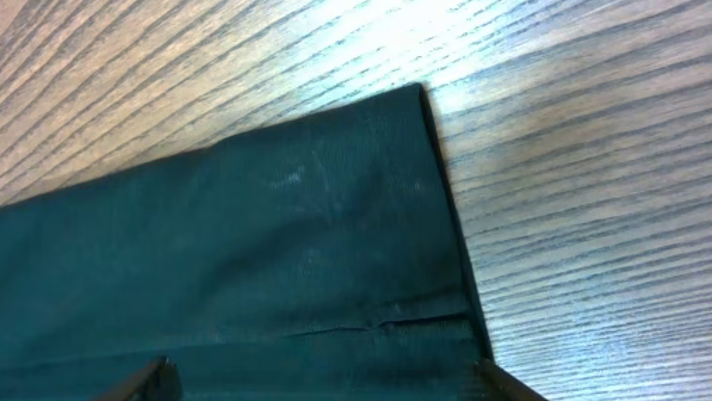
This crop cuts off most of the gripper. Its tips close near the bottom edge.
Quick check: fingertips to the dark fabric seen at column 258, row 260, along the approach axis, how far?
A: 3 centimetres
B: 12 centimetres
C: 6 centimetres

B

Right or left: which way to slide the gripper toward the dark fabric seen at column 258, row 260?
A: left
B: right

A

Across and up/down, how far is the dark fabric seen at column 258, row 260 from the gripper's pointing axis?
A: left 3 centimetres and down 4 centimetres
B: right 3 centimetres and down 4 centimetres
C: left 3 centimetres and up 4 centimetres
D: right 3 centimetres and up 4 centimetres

A

